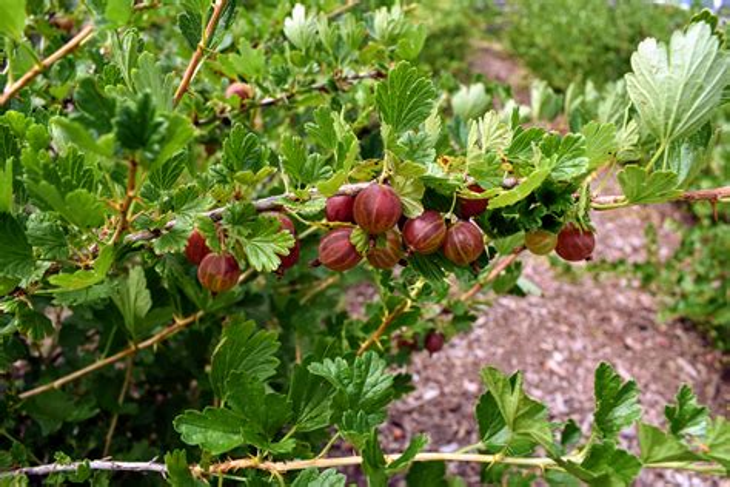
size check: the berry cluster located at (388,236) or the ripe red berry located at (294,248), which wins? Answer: The berry cluster
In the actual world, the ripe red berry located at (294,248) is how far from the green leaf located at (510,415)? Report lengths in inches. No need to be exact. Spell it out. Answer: Four inches
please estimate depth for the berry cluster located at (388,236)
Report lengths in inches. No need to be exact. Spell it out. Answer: Sixteen inches
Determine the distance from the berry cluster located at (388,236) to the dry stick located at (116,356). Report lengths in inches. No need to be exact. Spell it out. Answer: Eight inches
